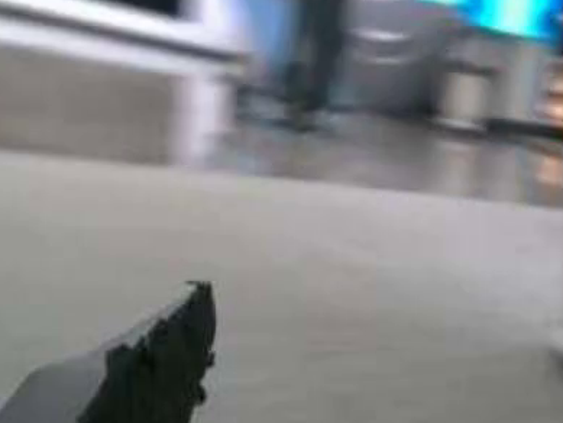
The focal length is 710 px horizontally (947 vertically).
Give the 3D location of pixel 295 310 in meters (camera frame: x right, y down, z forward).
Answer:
(0.044, 0.189, 1.817)

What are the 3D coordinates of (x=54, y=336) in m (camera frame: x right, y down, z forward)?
(-0.421, 0.185, 1.464)

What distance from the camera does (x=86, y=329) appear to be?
59.97 inches

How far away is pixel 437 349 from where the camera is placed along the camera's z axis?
1.74 metres

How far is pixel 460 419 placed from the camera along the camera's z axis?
139.2cm

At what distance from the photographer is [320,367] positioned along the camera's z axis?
5.008ft

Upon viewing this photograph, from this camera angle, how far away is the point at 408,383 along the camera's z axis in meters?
1.53

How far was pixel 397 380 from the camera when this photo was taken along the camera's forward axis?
1536mm

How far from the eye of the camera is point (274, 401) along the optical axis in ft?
4.46

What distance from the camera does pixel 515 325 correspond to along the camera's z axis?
78.83 inches

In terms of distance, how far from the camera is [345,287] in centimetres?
205.9

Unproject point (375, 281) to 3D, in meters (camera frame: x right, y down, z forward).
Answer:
(0.296, 0.160, 2.168)
